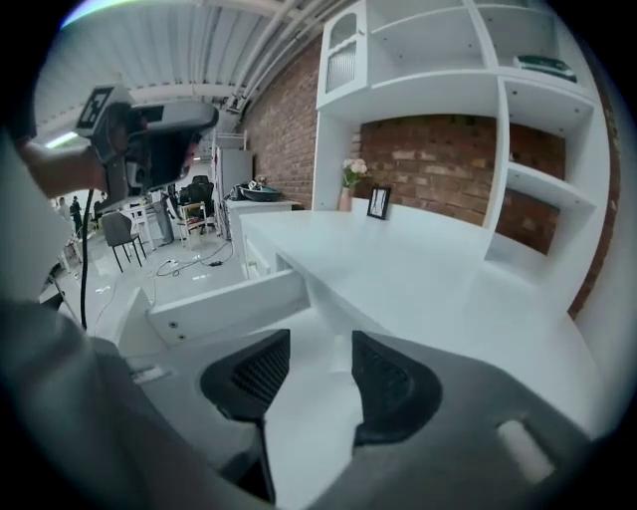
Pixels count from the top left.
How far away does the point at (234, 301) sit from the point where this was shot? approx. 21.9 cm
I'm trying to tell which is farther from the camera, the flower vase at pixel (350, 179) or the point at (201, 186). the point at (201, 186)
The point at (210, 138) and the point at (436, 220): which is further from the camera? the point at (210, 138)
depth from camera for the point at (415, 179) approx. 62.2 cm
